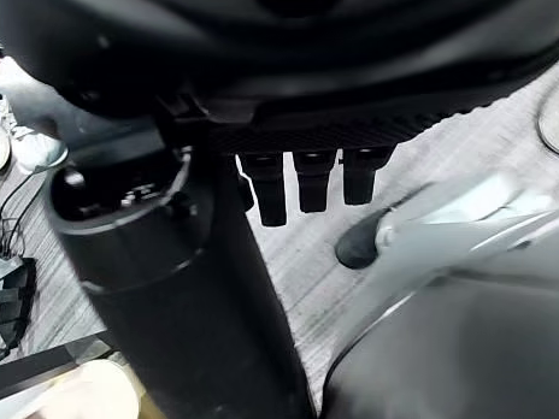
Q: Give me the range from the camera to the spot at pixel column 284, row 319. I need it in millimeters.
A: 81 millimeters
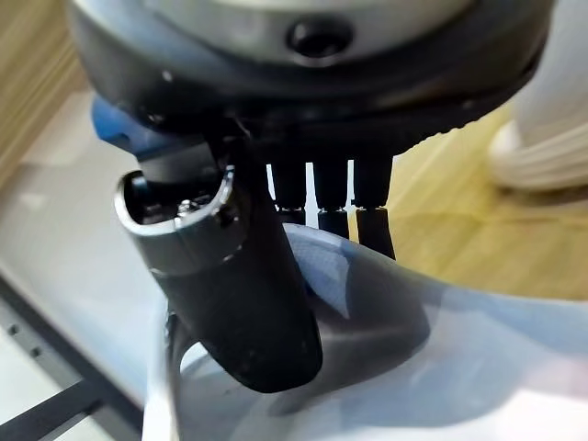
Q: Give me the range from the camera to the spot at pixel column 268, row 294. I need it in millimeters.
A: 69 millimeters
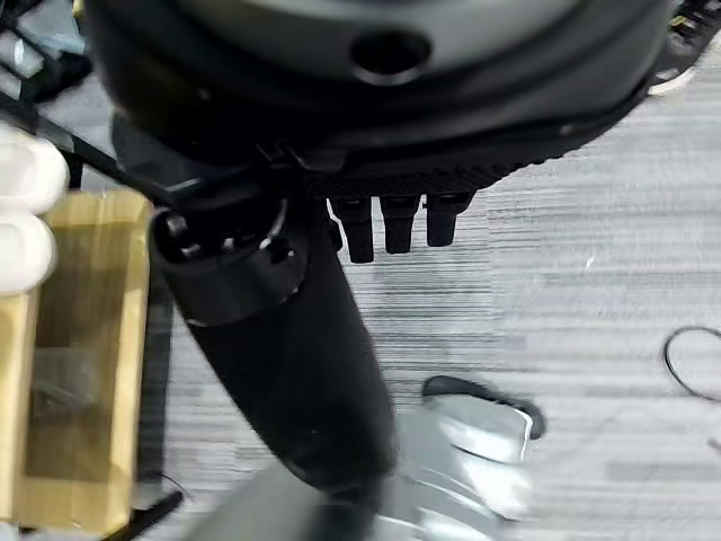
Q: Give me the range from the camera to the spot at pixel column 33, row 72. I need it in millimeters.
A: 770 millimeters
